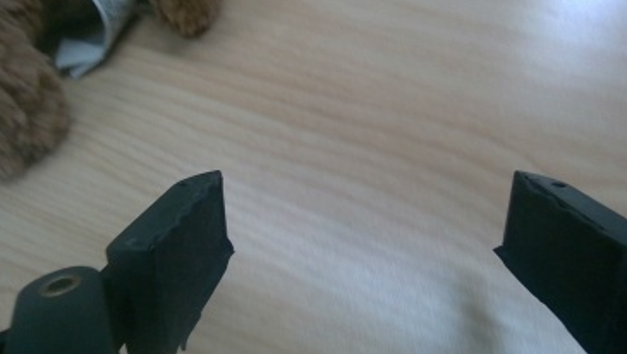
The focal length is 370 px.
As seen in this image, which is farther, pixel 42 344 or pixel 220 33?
pixel 220 33

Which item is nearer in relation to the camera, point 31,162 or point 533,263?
point 533,263

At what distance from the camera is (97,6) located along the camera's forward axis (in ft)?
0.638

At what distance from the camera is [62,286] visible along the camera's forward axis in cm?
5.8

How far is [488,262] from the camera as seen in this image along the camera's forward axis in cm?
11.9

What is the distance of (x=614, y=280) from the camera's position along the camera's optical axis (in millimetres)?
62

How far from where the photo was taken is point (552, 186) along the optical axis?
81mm

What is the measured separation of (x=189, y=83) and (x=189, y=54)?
2.3 centimetres

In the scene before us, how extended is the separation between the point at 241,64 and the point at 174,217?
0.442 feet

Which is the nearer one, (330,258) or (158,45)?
(330,258)

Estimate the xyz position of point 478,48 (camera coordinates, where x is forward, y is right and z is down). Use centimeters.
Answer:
(17.2, 7.8, -6.1)

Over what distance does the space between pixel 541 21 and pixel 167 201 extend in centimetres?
19.3

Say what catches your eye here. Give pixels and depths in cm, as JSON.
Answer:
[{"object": "white tag", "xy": [112, 6], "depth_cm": 19.9}]

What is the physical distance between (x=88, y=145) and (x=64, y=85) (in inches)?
1.97

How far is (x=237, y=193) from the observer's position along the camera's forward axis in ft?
0.490

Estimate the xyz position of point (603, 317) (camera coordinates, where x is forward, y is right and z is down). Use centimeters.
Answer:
(6.4, 5.2, 2.5)

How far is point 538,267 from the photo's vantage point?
0.081 m

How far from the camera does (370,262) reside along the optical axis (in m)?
0.125
